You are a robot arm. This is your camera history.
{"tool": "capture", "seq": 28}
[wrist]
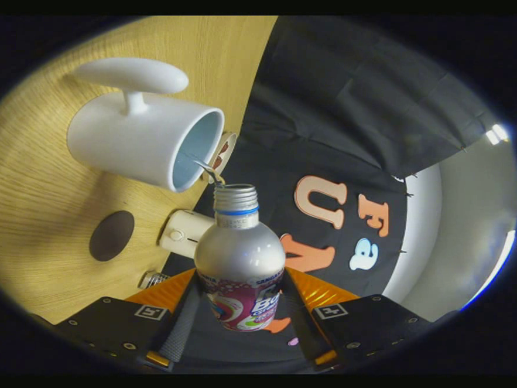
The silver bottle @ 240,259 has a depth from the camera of 10cm.
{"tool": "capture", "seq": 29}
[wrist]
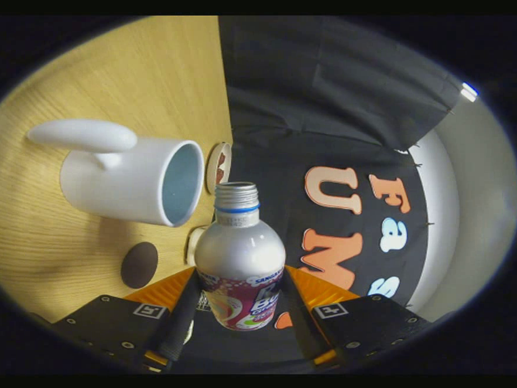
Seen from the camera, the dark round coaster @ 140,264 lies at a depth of 25cm.
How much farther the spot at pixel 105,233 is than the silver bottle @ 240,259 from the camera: 6cm.
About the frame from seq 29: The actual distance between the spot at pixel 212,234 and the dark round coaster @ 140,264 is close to 23cm.
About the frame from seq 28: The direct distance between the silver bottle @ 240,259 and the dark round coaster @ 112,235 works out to 23cm.
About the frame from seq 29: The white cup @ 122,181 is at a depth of 9cm.
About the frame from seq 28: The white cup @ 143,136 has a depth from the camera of 9cm.
